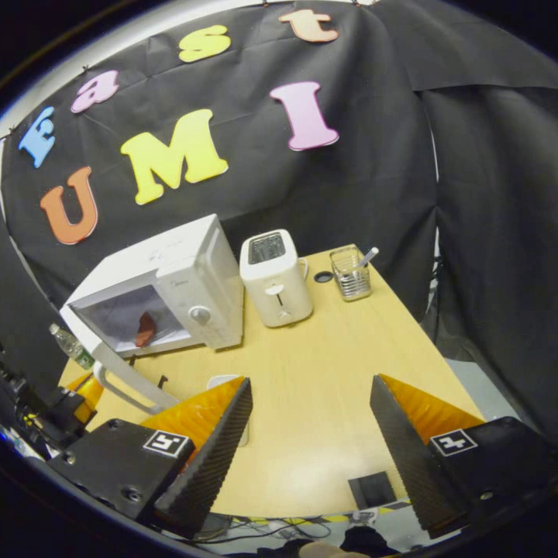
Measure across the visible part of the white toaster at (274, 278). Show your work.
True span ≈ 13.8 cm
Opposite edges: (245, 287), (306, 269)
Span in pixels = √((306 - 245)² + (287 - 269)²) = 64 px
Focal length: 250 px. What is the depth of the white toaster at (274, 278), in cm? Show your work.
Depth = focal length · true span / span in pixels = 250 · 13.8 / 64 = 53.9 cm
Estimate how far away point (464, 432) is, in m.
0.064
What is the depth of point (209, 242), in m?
0.544
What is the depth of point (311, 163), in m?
0.779
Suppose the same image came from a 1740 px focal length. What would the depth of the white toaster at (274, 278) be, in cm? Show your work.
Depth = focal length · true span / span in pixels = 1740 · 13.8 / 64 = 375.2 cm
